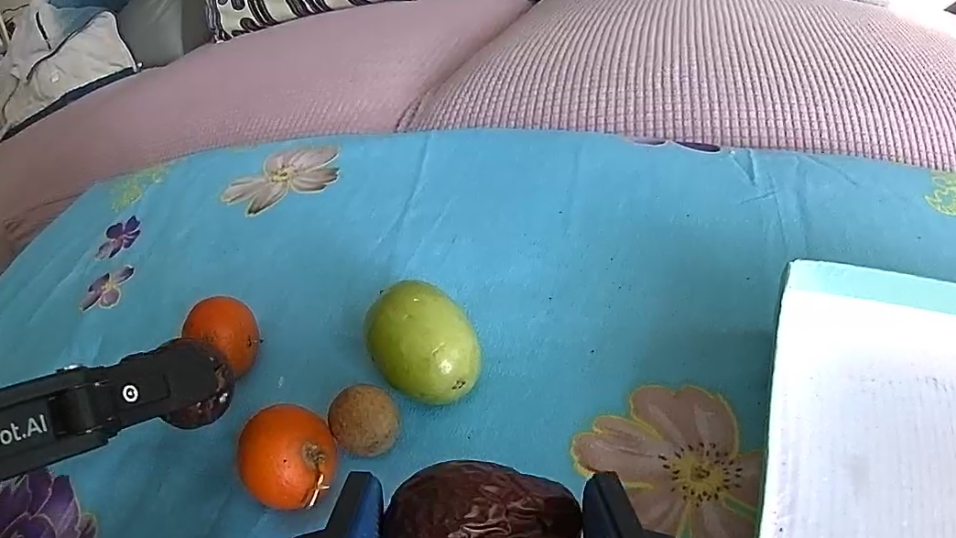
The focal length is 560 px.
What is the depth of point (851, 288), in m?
0.168
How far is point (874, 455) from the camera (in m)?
0.149
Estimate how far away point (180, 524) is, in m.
0.186
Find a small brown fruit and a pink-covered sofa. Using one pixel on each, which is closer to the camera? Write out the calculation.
Small brown fruit: pixel (363, 421), depth: about 18.8 cm
Pink-covered sofa: pixel (664, 80), depth: about 36.5 cm
Comparison: 18.8 < 36.5
Closer to the camera: small brown fruit
